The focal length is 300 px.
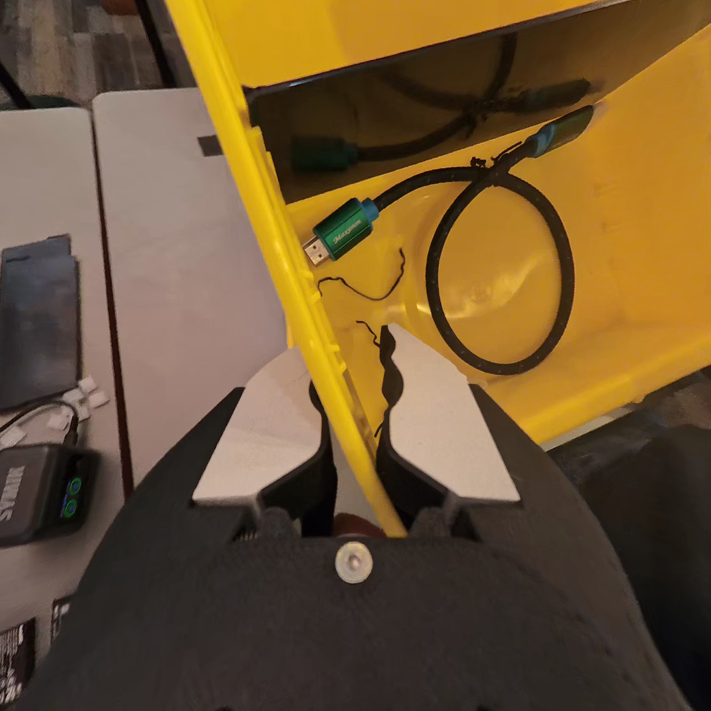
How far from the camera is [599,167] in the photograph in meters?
0.176

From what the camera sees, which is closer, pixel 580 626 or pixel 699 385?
pixel 580 626

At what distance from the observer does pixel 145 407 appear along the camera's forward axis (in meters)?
0.317

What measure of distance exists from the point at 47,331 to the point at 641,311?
21.69 inches

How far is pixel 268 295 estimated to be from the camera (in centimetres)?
38.8

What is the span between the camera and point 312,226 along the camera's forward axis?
151 mm

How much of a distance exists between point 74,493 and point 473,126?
0.403m

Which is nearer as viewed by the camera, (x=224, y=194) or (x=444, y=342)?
(x=444, y=342)

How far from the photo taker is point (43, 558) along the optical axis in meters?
0.267

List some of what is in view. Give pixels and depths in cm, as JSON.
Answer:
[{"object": "yellow bin", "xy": [635, 238], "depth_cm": 17.4}, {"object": "green plug", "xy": [340, 234], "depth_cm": 14.3}]

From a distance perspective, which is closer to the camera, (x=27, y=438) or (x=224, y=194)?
(x=27, y=438)

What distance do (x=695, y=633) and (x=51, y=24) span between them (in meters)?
3.154

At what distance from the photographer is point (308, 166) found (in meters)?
0.112

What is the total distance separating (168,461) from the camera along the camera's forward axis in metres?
0.070

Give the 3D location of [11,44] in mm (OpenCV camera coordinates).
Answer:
(-1792, -1616, 1553)

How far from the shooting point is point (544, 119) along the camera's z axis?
16.2cm

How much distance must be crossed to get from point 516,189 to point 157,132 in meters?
0.577

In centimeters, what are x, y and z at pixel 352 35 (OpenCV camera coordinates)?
(-0.2, -16.1, 15.0)
